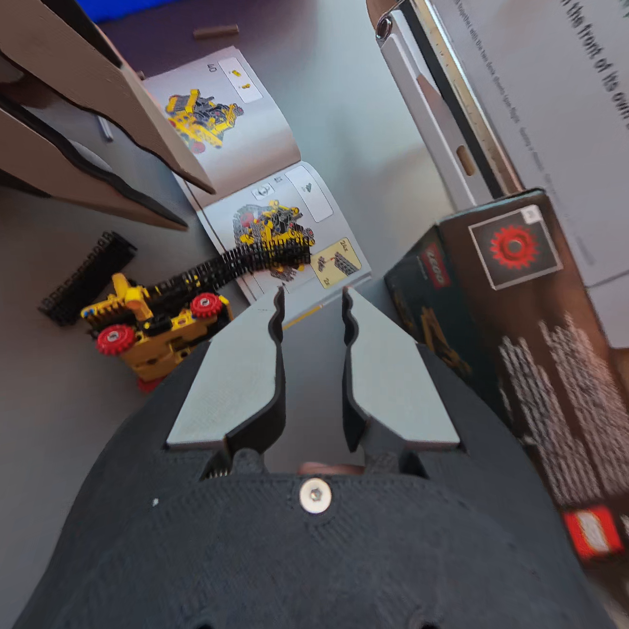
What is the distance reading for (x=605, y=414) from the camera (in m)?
0.098

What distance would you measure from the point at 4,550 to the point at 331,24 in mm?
496

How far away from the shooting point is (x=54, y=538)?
18.6 cm

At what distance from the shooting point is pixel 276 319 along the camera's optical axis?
107 millimetres

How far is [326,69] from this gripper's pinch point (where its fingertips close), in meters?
0.230

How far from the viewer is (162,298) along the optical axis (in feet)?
0.521

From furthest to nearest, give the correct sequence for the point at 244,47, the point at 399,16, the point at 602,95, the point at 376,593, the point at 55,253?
the point at 244,47, the point at 55,253, the point at 399,16, the point at 602,95, the point at 376,593

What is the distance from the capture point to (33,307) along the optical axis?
0.200 m

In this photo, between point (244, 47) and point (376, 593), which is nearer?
point (376, 593)

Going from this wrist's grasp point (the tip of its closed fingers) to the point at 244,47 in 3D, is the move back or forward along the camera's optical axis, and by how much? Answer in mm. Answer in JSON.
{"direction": "forward", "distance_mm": 84}

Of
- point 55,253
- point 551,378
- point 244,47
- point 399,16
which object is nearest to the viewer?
point 551,378

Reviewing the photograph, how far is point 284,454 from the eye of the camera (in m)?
0.206

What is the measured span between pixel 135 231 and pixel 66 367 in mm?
116

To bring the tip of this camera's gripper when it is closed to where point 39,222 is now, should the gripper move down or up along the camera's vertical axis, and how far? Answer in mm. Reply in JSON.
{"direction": "up", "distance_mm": 58}

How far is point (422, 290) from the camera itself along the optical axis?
150 mm

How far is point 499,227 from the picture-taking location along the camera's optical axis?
4.15 inches

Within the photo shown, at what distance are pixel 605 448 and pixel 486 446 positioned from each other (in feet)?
0.253

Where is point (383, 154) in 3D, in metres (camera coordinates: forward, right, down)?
(0.239, 0.063, -0.145)

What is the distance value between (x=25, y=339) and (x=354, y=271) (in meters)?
0.257

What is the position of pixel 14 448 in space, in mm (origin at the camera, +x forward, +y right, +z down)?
(190, -216, 96)

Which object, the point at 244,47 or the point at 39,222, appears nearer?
the point at 39,222

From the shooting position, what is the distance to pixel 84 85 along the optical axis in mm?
115

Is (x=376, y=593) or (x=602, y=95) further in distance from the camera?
(x=602, y=95)

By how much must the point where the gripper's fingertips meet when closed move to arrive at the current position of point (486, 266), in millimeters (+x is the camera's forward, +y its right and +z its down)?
(-48, 69, -5)

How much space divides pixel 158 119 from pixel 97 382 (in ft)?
0.605

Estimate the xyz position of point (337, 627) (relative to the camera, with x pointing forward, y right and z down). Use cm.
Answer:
(3.6, 0.3, 4.3)

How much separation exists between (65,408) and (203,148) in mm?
223
